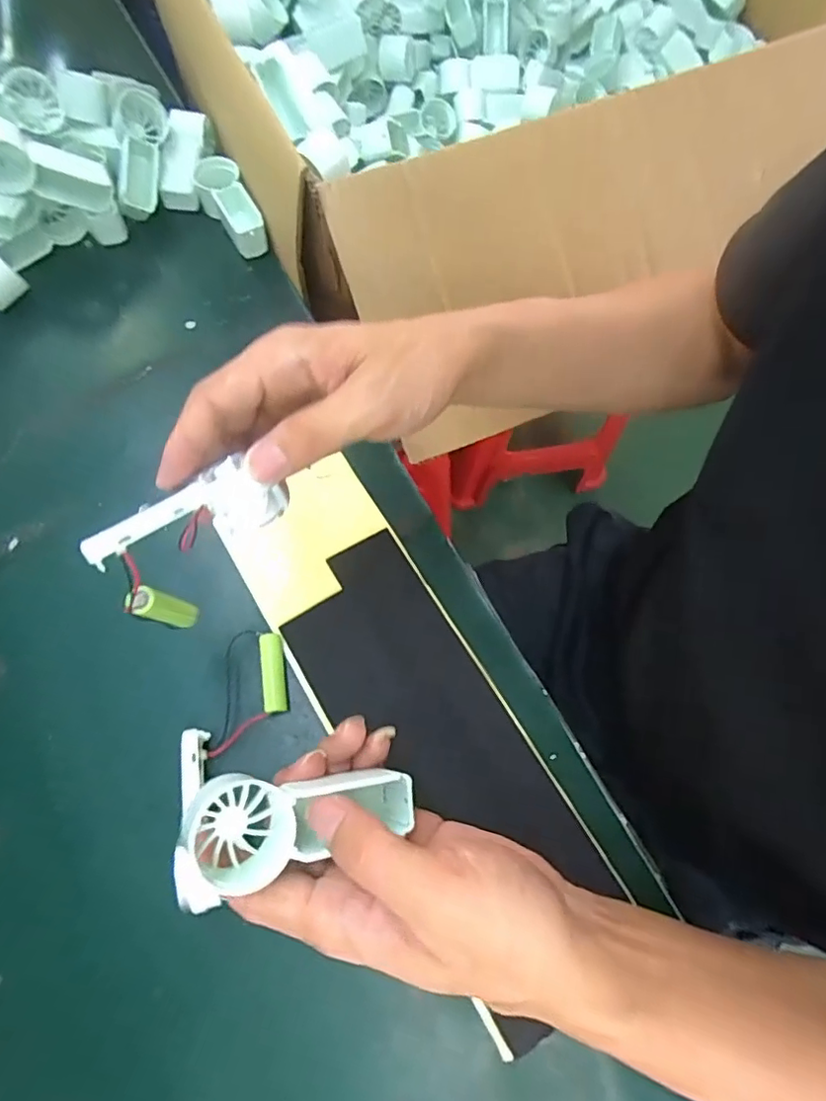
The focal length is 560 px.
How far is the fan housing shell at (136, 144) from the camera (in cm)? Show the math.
Endpoints: (140, 85), (140, 220)
True size ≈ 11.7 cm
Size in pixels = 220 − 85 = 135 px
Distance = focal length × true size / size in pixels = 560 × 11.7 / 135 = 48.5 cm
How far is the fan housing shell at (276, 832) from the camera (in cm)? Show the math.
Endpoints: (188, 865), (411, 779)
True size ≈ 10.2 cm
Size in pixels = √((411 − 188)² + (865 − 779)²) = 239 px
Distance = focal length × true size / size in pixels = 560 × 10.2 / 239 = 23.9 cm
